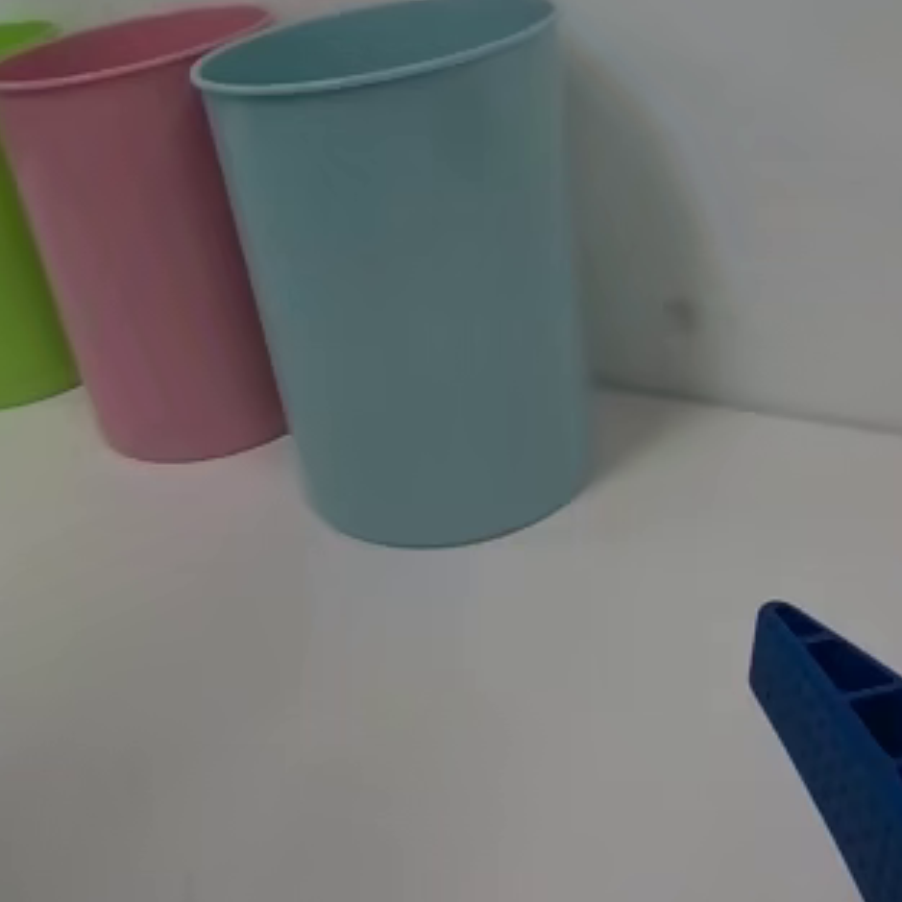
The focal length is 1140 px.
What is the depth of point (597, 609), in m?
0.463
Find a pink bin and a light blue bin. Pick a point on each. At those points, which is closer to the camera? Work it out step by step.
Pink bin: pixel (116, 168), depth ≈ 56.0 cm
Light blue bin: pixel (404, 220), depth ≈ 45.2 cm
Comparison: 45.2 < 56.0
Answer: light blue bin
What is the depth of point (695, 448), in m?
0.556
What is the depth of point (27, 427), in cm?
71.2
